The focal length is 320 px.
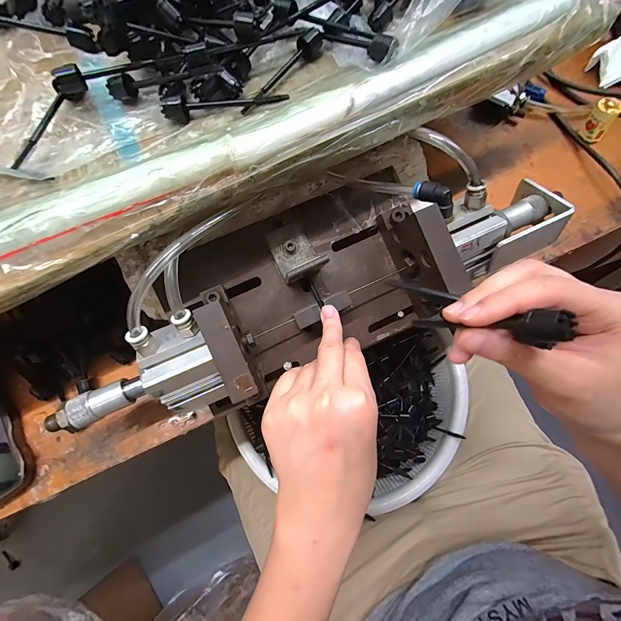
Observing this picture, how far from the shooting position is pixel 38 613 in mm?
593

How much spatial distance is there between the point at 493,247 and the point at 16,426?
17.75 inches

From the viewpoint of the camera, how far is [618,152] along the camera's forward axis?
38.5 cm

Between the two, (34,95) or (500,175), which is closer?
(34,95)

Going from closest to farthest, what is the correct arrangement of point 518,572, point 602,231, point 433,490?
point 518,572, point 602,231, point 433,490

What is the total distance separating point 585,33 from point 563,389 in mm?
301

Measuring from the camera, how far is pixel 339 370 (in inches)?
8.10

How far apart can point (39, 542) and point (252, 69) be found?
125.9 centimetres

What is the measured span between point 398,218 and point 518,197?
0.125 metres

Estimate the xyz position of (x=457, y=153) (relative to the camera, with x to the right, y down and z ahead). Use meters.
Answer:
(0.112, -0.119, 0.243)

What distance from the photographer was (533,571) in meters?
0.289

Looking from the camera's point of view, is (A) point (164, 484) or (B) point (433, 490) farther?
(A) point (164, 484)

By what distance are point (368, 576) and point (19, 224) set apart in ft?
1.552

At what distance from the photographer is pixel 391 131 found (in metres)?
0.236

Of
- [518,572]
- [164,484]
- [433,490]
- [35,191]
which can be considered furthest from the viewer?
[164,484]

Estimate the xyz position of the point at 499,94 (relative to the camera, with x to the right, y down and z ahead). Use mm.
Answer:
(228, -260, 387)

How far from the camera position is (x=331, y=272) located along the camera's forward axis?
29.9 cm

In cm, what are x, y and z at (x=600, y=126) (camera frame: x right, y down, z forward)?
(33.4, -21.1, 36.9)

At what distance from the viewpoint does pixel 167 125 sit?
0.761ft

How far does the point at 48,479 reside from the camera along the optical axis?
29.0 centimetres

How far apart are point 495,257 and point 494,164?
0.176 metres

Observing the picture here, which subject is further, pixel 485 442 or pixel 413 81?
pixel 485 442

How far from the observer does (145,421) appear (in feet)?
0.992
